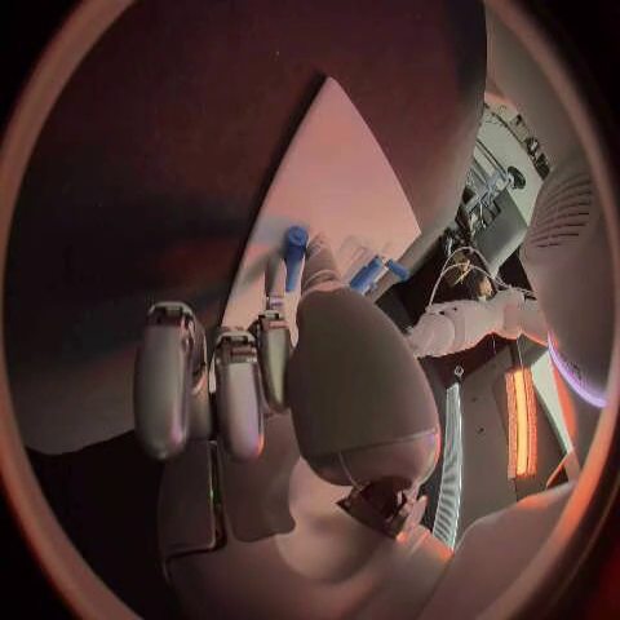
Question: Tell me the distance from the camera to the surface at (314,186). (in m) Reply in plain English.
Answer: Around 0.098 m.

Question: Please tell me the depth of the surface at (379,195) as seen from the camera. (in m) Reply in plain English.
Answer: Close to 0.141 m.

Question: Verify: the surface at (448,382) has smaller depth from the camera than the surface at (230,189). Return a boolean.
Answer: false

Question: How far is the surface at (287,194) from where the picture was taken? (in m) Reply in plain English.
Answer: Looks like 0.092 m.

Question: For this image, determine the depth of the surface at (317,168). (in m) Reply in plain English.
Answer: Its depth is about 0.088 m.

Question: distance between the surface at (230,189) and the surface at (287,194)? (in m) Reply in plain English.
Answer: About 0.033 m.

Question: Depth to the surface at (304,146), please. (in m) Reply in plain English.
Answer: About 0.073 m from the camera.

